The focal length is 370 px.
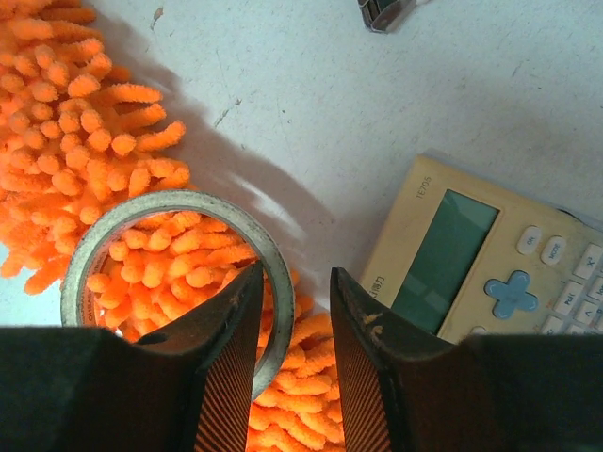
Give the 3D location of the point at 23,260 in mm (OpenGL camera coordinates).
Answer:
(-115, -13, -154)

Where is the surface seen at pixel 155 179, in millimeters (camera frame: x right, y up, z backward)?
(-59, 21, -152)

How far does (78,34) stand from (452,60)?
0.162 meters

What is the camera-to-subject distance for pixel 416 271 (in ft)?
0.516

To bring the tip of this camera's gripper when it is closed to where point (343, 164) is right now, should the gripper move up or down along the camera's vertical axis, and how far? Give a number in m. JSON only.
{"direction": "up", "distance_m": 0.047}

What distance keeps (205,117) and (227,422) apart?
5.38 inches

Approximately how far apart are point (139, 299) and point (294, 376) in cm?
7.0

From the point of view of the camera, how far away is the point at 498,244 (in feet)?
0.493

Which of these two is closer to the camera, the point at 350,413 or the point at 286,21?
the point at 350,413

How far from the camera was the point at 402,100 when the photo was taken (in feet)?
0.535

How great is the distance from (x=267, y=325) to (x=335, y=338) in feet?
0.117

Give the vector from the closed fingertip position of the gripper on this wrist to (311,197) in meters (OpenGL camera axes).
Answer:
(0.007, 0.033, -0.025)

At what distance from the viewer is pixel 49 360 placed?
0.106 ft

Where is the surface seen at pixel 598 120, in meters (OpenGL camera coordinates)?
(0.124, 0.046, -0.153)

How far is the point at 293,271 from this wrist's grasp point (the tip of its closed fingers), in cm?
2.8

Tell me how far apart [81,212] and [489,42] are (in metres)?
0.181

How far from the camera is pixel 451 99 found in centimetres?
16.0

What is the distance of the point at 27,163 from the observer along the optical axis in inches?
5.63

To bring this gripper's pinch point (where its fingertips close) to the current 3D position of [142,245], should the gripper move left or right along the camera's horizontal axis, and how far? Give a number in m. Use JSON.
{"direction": "left", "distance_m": 0.061}

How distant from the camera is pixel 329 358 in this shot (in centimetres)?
15.8

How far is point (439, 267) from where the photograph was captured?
0.511 ft

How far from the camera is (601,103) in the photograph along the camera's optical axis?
0.500ft

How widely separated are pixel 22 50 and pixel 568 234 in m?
0.229

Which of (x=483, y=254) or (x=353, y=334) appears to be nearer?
(x=353, y=334)

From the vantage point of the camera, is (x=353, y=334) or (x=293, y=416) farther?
(x=293, y=416)

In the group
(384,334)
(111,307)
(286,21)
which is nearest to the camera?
(384,334)

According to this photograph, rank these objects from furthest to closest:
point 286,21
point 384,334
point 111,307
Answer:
point 286,21 > point 111,307 > point 384,334
